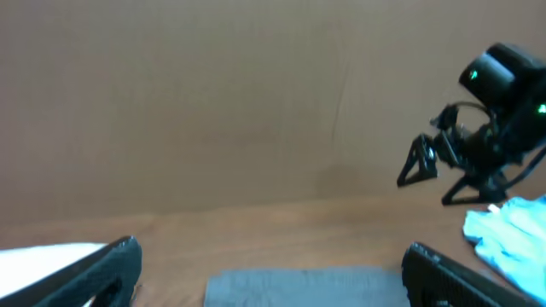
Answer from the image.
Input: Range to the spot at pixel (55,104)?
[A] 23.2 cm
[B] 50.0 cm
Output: [B]
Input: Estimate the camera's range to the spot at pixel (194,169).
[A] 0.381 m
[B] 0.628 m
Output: [B]
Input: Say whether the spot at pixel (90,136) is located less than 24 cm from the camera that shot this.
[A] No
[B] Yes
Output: [A]
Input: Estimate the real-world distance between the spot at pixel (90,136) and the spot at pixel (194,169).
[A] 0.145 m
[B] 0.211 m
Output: [B]
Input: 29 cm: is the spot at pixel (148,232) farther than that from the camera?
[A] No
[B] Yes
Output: [B]
